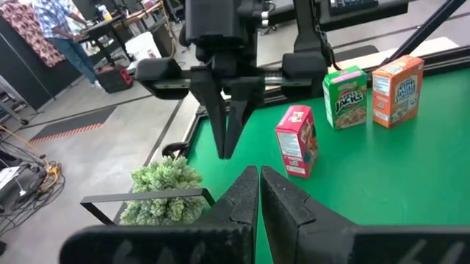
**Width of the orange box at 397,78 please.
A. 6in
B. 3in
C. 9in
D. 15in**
B. 3in

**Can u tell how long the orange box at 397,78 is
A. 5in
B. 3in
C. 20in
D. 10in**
A. 5in

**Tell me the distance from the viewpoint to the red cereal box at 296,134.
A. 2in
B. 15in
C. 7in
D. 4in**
B. 15in

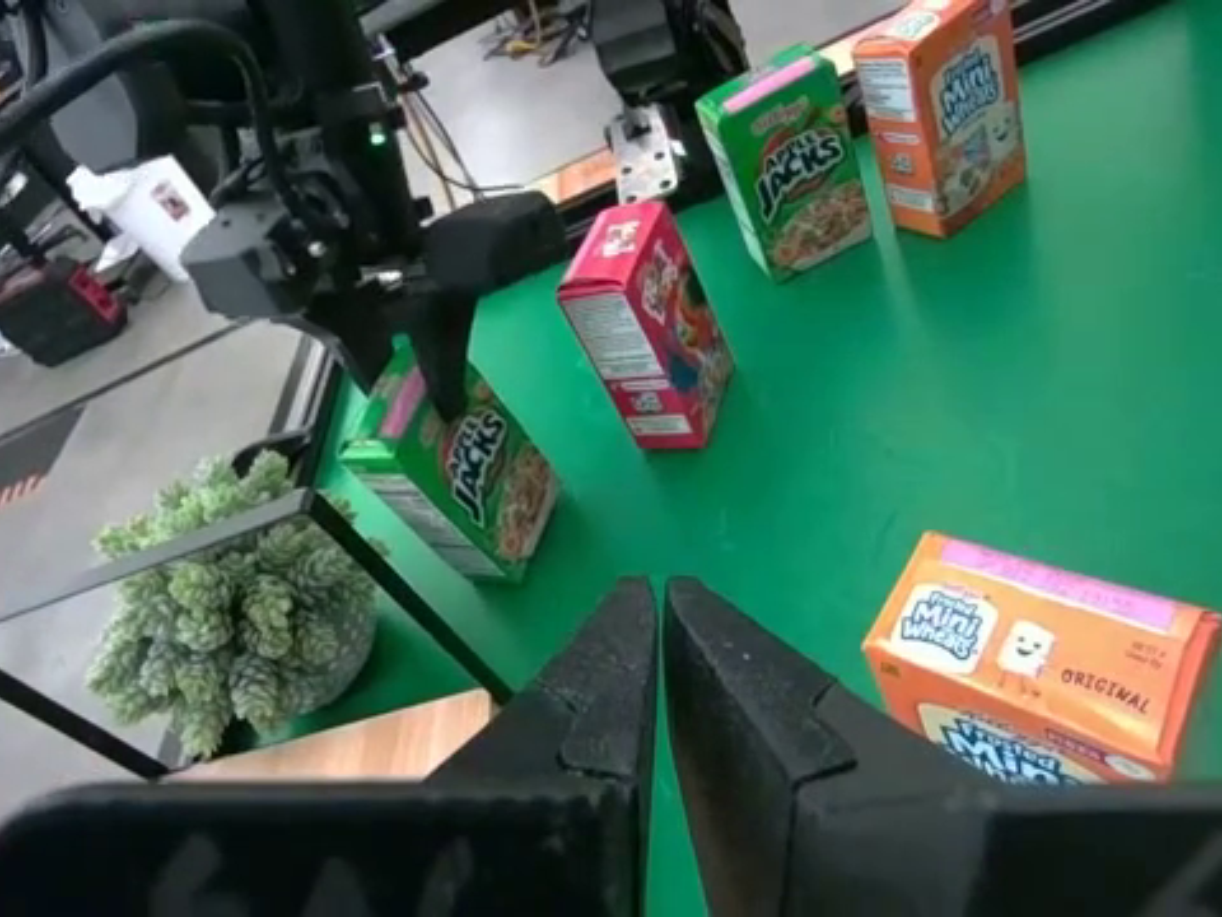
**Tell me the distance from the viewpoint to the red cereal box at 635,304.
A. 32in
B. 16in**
B. 16in

